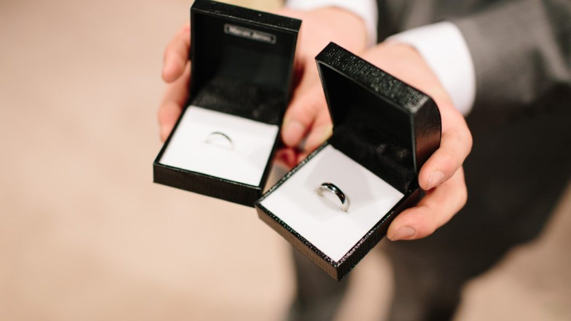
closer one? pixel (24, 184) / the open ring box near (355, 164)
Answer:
open ring box near (355, 164)
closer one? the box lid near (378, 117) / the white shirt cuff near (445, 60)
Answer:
box lid
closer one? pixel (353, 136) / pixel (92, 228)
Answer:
pixel (353, 136)
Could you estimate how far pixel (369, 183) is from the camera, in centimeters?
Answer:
41.4
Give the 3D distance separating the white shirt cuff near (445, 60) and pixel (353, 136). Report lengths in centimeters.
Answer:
8.9
